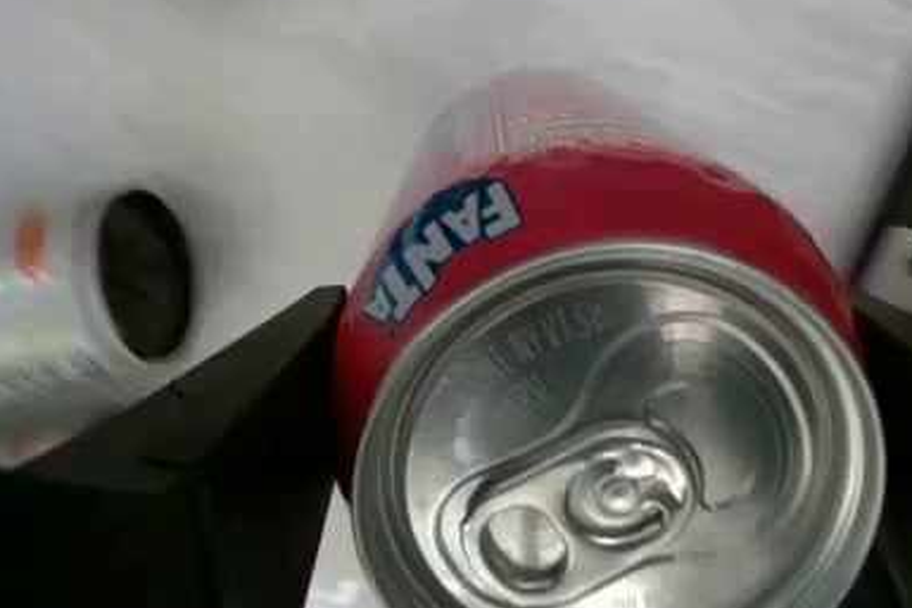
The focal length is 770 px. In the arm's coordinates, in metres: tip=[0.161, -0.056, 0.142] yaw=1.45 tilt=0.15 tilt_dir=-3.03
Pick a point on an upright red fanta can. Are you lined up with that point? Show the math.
Upright red fanta can: pixel (604, 412)
Where the gripper would land: (600, 331)
Error right in the image ~ -0.002 m
Error up in the image ~ 0.006 m, ignoring height (the point only appears below the landing spot because of the viewpoint)
Image right, in the arm's axes = (cos(yaw), sin(yaw)) = (cos(1.45), sin(1.45)) = (0.121, 0.993)
Image up, in the arm's axes = (-sin(yaw), cos(yaw)) = (-0.993, 0.121)
Move = error right * image right + error up * image up = -0.002 * (0.121, 0.993) + 0.006 * (-0.993, 0.121) = (-0.006, -0.001) m
New position = tip + move = (0.161, -0.056) + (-0.006, -0.001) = (0.155, -0.057) m
Length of the move = sqrt((-0.006)**2 + (-0.001)**2) = 0.006 m
Lined up (within 0.02 m)? 0.006 < 0.02, so yes
